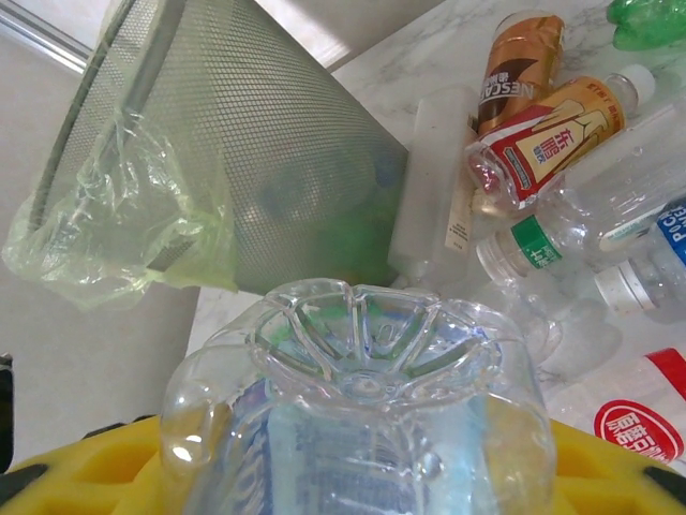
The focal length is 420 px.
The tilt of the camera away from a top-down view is 49°.
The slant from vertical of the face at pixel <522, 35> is 71°.
